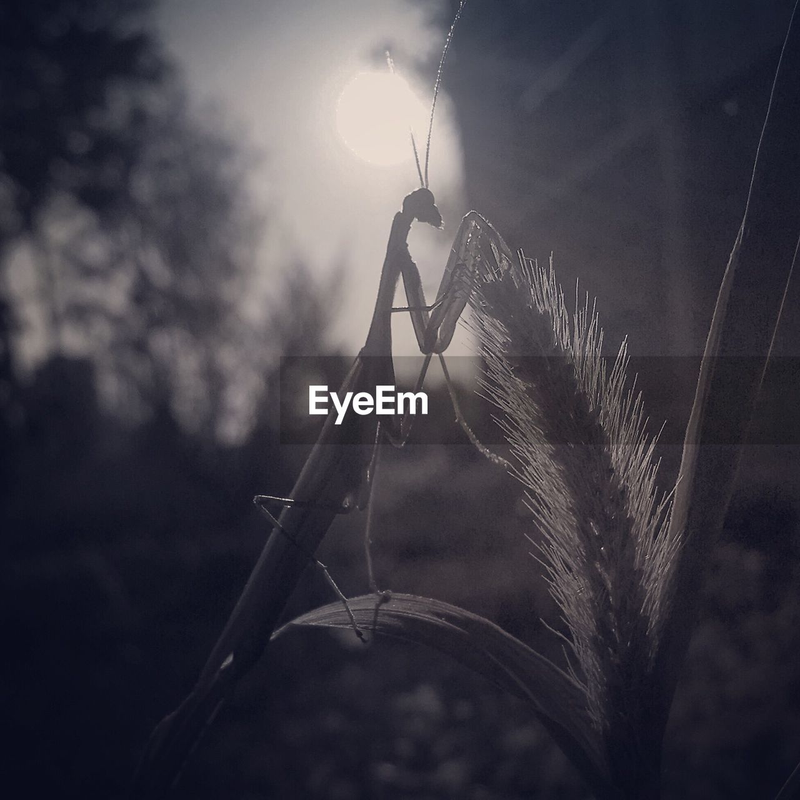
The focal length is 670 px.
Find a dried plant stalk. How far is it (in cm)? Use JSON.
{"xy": [584, 499], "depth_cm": 8.2}
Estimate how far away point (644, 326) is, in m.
0.119
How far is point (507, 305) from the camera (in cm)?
8.5
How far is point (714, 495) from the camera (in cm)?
8.3
